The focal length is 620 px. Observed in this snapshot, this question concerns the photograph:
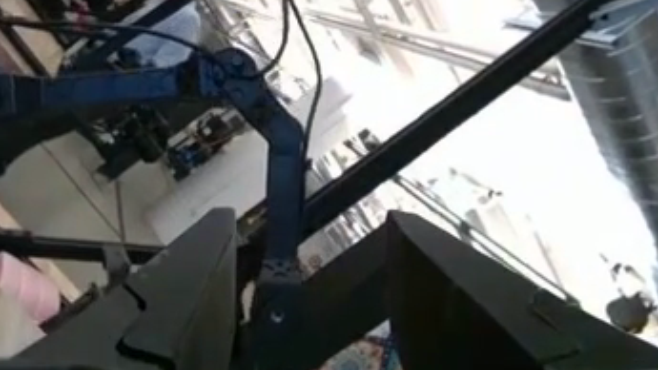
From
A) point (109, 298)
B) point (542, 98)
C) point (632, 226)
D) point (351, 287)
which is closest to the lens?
point (109, 298)

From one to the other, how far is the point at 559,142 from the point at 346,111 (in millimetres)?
1714

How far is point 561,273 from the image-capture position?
4.116m

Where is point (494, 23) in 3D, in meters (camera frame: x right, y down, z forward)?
(0.944, -0.930, 3.596)

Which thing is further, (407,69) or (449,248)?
(407,69)

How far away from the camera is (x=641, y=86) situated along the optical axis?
2597 mm

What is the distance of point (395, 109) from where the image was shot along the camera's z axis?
15.332 feet

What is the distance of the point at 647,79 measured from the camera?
258.2 centimetres

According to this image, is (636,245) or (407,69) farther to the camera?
(407,69)

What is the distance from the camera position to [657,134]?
268.4cm

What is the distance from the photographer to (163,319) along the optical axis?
66mm

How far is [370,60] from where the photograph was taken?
4.790 meters

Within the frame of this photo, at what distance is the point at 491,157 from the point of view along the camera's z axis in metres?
4.159

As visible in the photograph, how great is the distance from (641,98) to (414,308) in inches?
112.00

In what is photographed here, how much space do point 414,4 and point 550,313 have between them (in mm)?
4384

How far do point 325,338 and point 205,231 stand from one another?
616 mm

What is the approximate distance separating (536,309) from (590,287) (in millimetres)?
4213

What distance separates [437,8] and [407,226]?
418.7 centimetres

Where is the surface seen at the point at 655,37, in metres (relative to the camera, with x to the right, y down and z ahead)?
(1.282, -0.589, 2.534)

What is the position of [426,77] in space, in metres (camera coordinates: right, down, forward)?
(0.684, -0.775, 4.464)

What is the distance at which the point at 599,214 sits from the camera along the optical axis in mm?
3523

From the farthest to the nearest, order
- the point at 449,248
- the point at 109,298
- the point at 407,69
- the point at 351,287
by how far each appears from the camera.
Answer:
the point at 407,69 → the point at 351,287 → the point at 449,248 → the point at 109,298

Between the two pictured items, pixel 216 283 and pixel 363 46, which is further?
pixel 363 46
